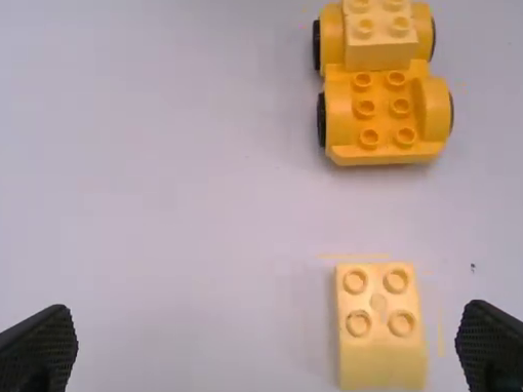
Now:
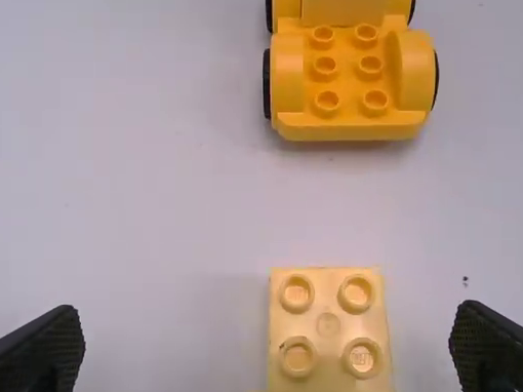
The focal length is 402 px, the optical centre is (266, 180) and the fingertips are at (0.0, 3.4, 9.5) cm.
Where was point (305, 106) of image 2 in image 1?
[353, 140]
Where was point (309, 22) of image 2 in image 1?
[351, 69]
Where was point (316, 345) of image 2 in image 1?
[371, 315]
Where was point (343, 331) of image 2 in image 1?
[389, 306]
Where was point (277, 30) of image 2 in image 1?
[326, 75]
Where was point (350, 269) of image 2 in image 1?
[391, 263]
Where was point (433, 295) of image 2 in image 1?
[450, 279]
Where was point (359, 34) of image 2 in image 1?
[391, 79]
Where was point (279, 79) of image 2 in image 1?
[333, 120]
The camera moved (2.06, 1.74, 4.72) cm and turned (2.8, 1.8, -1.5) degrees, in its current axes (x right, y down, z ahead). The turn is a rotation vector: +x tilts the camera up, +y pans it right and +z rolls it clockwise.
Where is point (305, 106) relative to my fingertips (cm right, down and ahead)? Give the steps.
Same point in image 1: (353, 140)
Lens distortion: small
With the camera's turn undone = (353, 140) rotated by (-2.8, -1.8, 1.5) degrees = (340, 162)
Shift in y = 162 − 106 = 56 px
Pixels from centre = 162 − 180 = -18 px
Depth = (focal length × move down − pixels from centre × move ahead) ÷ shift = (402 × 1.74 − (-18) × 4.72) ÷ 56 = (699.48 − (-84.96)) ÷ 56 = 784.44 ÷ 56 = 14.0 cm
Right of the camera = (x − centre x) × depth ÷ focal length = (305 − 266) × 14.0 ÷ 402 = 1.4 cm
Down from the camera = (y − centre y) × depth ÷ focal length = (106 − 180) × 14.0 ÷ 402 = -2.6 cm
From the fingertips = (right, down, depth) − fingertips = (1.4, -2.6, 14.0) − (0.0, 3.4, 9.5) = (1.4, -6.0, 4.5) cm
Between the fingers? no
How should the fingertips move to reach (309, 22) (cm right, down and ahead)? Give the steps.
Same point in image 1: (351, 69)
Lens distortion: small
With the camera's turn undone = (351, 69) rotated by (-2.8, -1.8, 1.5) degrees = (340, 93)
Shift in y = 93 − 22 = 71 px
Pixels from centre = 93 − 180 = -87 px
Depth = (focal length × move down − pixels from centre × move ahead) ÷ shift = (402 × 1.74 − (-87) × 4.72) ÷ 71 = (699.48 − (-410.64)) ÷ 71 = 1110.12 ÷ 71 = 15.6 cm
Right of the camera = (x − centre x) × depth ÷ focal length = (309 − 266) × 15.6 ÷ 402 = 1.7 cm
Down from the camera = (y − centre y) × depth ÷ focal length = (22 − 180) × 15.6 ÷ 402 = -6.1 cm
From the fingertips = (right, down, depth) − fingertips = (1.7, -6.1, 15.6) − (0.0, 3.4, 9.5) = (1.7, -9.5, 6.1) cm
Between the fingers? no
